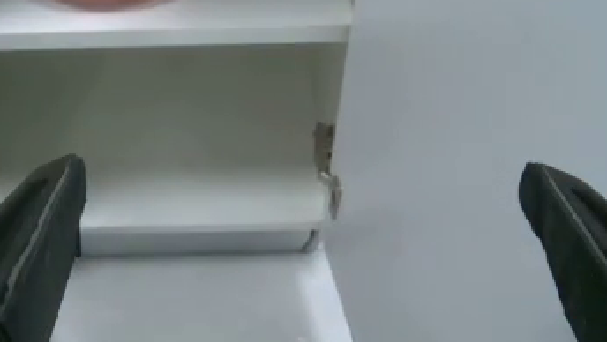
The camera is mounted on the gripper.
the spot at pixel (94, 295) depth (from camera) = 75.9 centimeters
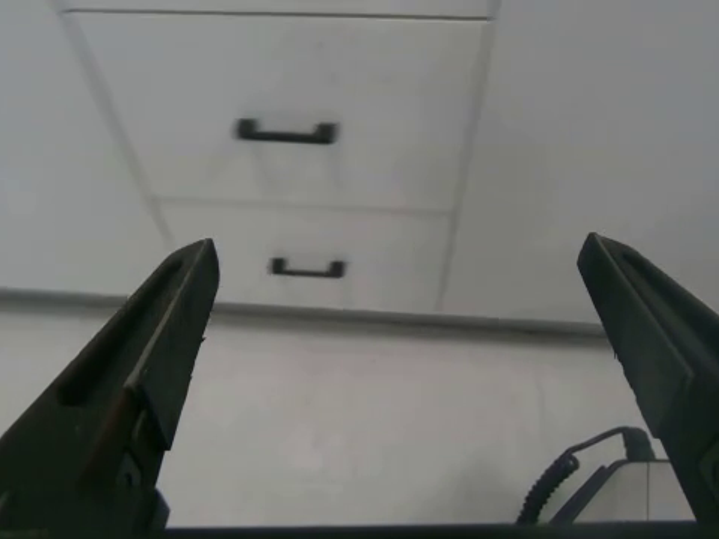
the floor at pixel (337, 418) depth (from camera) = 76.7 centimeters
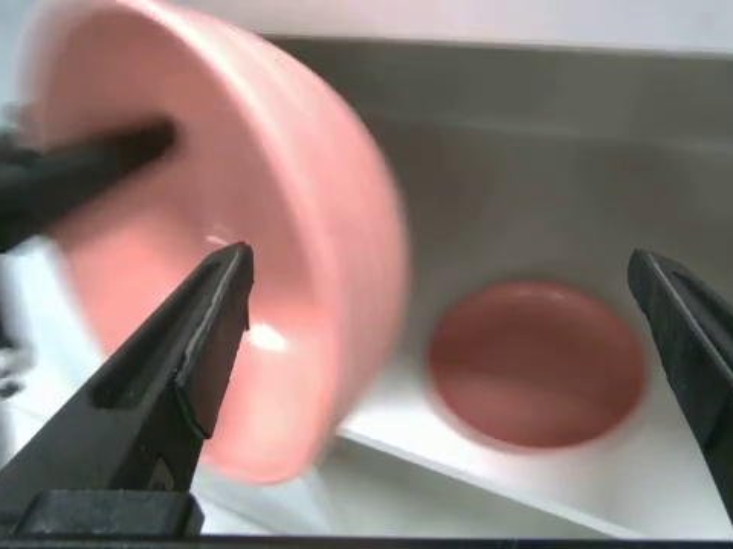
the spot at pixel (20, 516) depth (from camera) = 6.5 centimeters
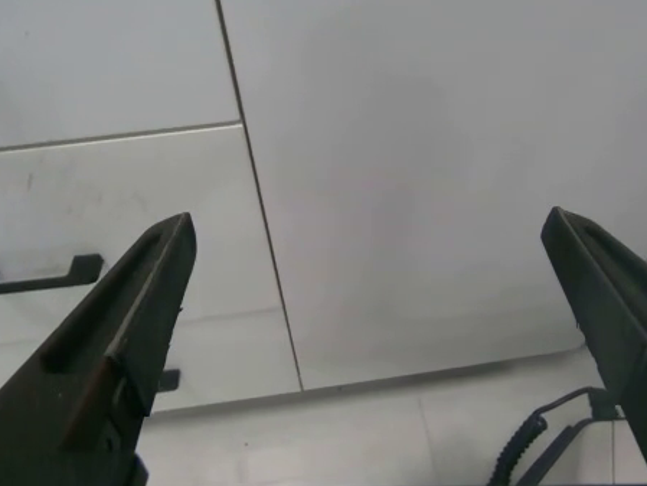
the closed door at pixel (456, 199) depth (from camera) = 39.3 centimeters
